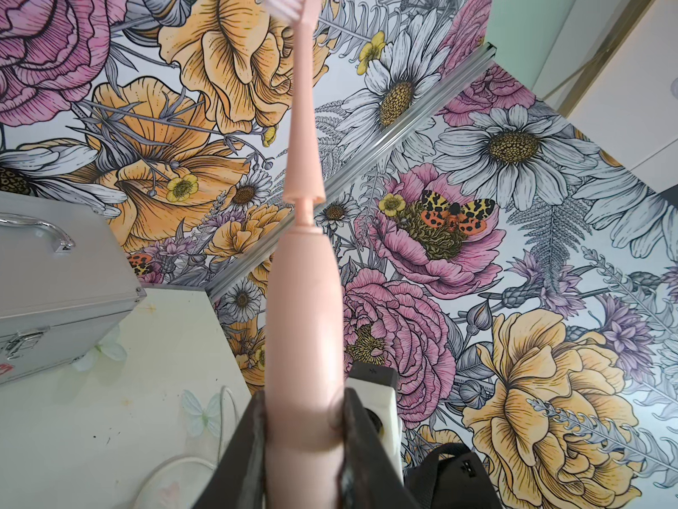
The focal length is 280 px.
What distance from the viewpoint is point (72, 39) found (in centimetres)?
25.7

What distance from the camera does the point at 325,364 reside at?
0.08 m

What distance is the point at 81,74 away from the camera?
0.923ft

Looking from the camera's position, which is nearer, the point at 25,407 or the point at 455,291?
the point at 25,407

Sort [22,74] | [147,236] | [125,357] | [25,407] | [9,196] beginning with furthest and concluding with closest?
[147,236]
[125,357]
[25,407]
[9,196]
[22,74]

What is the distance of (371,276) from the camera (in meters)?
0.75

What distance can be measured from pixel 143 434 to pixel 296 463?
1.674 ft

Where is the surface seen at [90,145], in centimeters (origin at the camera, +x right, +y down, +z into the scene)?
(-33.0, -13.6, 34.0)

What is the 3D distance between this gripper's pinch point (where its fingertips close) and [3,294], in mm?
334

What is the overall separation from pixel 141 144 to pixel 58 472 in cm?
41.0

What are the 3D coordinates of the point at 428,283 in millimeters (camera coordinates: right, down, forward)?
(207, 62, 710)

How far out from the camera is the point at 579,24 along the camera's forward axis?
1.24 metres

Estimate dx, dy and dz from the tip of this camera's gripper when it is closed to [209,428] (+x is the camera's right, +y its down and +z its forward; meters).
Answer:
(-0.246, 0.274, 0.451)

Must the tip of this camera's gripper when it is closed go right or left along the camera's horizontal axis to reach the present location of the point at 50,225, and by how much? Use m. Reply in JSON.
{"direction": "left", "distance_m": 0.335}

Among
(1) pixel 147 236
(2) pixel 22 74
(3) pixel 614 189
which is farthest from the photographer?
(3) pixel 614 189

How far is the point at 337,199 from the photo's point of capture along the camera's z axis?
804 mm

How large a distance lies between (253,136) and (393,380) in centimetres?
46.1

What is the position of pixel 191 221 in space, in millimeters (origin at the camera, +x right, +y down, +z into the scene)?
(-313, -65, 570)

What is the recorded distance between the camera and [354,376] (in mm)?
192

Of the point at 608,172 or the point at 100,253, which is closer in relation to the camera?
the point at 100,253

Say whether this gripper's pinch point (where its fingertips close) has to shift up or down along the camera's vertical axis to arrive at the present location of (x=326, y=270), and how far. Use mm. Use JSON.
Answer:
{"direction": "up", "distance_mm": 43}

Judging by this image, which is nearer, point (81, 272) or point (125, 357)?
point (81, 272)

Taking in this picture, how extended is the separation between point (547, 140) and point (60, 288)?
908 millimetres

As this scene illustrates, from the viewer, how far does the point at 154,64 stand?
12.65 inches

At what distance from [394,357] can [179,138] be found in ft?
2.04

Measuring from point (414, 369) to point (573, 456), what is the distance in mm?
301

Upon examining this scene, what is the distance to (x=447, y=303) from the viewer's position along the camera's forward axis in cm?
69.4
